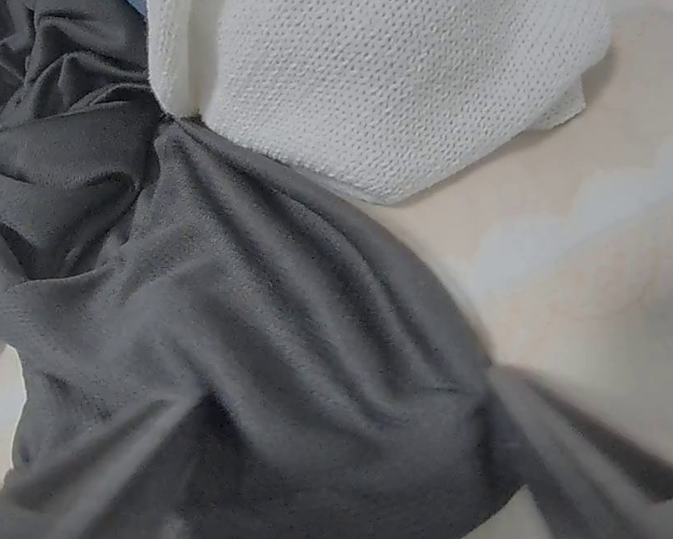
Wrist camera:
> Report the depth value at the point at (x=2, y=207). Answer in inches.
Somewhere near 5.0 inches.
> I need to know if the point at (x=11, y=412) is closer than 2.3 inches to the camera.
no
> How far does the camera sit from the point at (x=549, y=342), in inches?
Its depth is about 3.4 inches.
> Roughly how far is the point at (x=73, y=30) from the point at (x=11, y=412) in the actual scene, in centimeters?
That's roughly 15.0 centimeters.
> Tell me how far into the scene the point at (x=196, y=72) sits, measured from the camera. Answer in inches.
The depth is 4.3 inches.
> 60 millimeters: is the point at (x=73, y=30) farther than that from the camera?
yes
